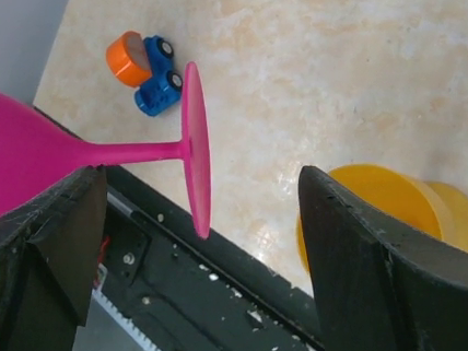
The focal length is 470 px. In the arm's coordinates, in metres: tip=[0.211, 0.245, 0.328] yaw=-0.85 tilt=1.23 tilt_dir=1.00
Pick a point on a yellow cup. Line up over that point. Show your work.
Yellow cup: pixel (428, 203)
Where the gripper would land: (431, 211)
Offset right in the image ≈ 0.033 m
Offset up in the image ≈ -0.003 m
Image right, in the arm's axes = (cos(yaw), sin(yaw)) = (cos(-0.85), sin(-0.85)) = (0.660, -0.751)
Image up, in the arm's axes = (-sin(yaw), cos(yaw)) = (0.751, 0.660)
Move = offset right × image right + offset up × image up = 0.033 × (0.660, -0.751) + (-0.003) × (0.751, 0.660) = (0.020, -0.027) m
New position = tip + move = (0.211, 0.245) + (0.020, -0.027) = (0.231, 0.218) m
Distance to move = √(0.020² + (-0.027)²) = 0.034 m
Lined up to begin with (within 0.02 m)? 0.034 ≥ 0.02, so no
